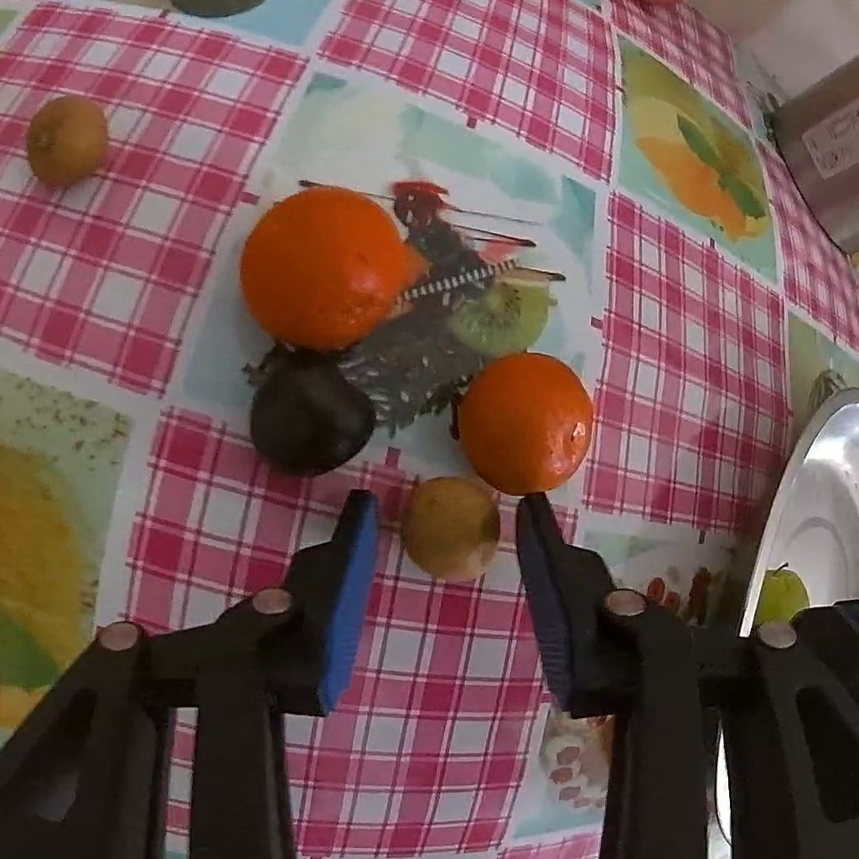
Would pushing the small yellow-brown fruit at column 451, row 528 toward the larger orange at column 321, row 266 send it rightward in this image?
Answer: no
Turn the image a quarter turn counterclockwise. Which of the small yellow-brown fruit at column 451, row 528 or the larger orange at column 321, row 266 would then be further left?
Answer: the larger orange
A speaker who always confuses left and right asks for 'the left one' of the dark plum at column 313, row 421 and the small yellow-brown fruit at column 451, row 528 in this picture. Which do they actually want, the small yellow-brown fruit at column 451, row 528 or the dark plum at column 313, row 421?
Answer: the small yellow-brown fruit
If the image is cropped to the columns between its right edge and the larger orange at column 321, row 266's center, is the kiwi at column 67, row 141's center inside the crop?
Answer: no
